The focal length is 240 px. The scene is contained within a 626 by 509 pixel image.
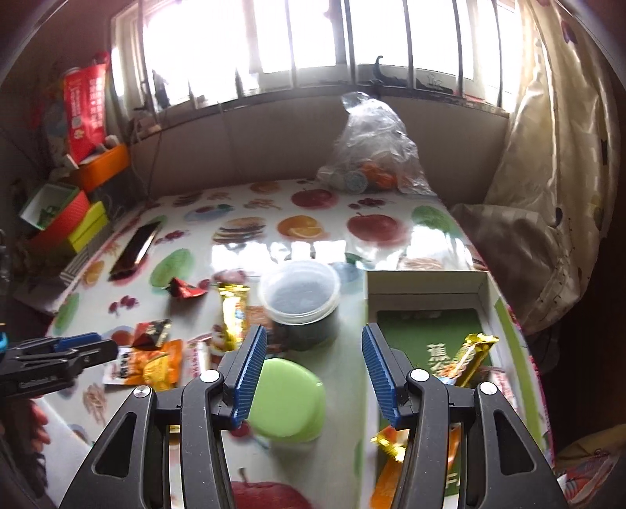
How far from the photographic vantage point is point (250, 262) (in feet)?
1.071

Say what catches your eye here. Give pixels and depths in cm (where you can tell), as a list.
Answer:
- white box [427,278]: 23.2 cm
- clear plastic bag [372,153]
- green lidded tub [288,399]: 12.6 cm

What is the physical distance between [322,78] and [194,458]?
659mm

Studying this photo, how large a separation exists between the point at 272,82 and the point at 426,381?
64.4cm

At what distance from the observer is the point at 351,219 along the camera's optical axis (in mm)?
387

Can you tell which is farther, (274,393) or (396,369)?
(274,393)

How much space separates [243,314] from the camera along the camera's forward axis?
23.9 cm

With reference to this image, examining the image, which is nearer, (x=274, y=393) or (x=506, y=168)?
(x=274, y=393)

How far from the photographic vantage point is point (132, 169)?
1.776ft

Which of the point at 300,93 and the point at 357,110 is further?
the point at 300,93

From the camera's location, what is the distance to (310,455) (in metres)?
0.144

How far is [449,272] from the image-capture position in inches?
8.84

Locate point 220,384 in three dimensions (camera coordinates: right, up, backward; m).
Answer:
(-0.032, -0.041, -0.073)

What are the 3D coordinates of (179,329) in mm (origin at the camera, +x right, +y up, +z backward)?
(-156, -73, -247)

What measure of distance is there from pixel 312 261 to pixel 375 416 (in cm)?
14.7

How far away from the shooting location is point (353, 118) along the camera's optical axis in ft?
1.213

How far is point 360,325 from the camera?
0.767 feet

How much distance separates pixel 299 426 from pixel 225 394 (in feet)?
0.226
